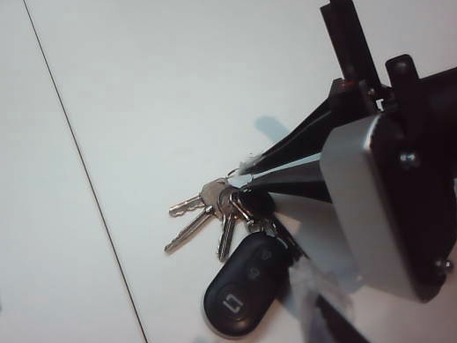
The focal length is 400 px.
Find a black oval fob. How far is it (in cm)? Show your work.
Pixel: (251, 279)
Edge pixels: (216, 330), (278, 238)
Size in the image = √((278 - 216)² + (330 - 238)²) = 111 px
Real size ≈ 6.9 cm
Depth = focal length · real size / size in the image = 400 · 6.9 / 111 = 24.9 cm
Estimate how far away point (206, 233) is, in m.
0.274
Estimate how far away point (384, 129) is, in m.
0.151
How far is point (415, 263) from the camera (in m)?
0.150
